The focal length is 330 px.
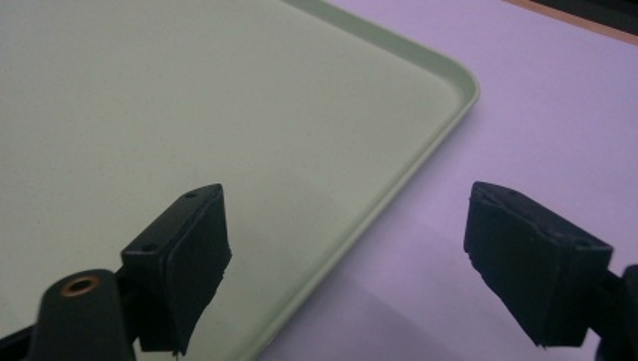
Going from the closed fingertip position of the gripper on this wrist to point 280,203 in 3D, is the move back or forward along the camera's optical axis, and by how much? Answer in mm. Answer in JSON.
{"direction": "forward", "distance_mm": 34}

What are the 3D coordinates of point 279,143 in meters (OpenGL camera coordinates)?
(-0.020, 0.019, -0.170)

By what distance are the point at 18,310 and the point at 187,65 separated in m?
0.151

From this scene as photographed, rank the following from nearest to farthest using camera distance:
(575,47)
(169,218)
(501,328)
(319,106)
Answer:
(169,218) < (501,328) < (319,106) < (575,47)

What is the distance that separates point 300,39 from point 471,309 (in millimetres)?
202

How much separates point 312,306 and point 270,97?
0.401 ft

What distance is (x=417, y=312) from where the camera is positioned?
12.5cm

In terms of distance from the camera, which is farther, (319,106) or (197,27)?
(197,27)

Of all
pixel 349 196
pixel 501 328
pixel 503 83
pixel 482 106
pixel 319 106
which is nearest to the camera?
pixel 501 328

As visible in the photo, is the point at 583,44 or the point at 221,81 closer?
the point at 221,81

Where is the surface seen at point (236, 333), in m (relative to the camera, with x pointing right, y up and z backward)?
(-0.028, -0.052, -0.111)

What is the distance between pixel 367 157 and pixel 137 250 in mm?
127

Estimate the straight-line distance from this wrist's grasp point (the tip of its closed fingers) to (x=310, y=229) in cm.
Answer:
3.4

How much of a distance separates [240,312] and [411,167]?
0.098 metres

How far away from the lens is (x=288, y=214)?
0.144 meters

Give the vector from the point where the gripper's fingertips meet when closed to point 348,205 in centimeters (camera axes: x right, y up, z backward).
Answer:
(0.5, -0.5, -3.8)

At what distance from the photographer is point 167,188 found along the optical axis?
0.475 ft

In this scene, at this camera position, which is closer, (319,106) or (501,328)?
(501,328)

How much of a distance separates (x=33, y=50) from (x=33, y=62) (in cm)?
1.4

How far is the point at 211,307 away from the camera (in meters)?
0.116

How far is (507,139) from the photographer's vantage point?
197mm

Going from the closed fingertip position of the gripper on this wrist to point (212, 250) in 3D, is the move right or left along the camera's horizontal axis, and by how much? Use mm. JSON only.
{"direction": "left", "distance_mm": 36}

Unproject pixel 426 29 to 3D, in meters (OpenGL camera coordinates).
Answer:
(0.092, 0.128, -0.277)

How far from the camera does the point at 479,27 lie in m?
0.291

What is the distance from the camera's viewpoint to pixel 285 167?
160 mm

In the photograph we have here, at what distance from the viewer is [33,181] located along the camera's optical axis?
13.9 centimetres

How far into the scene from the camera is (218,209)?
8.7 cm
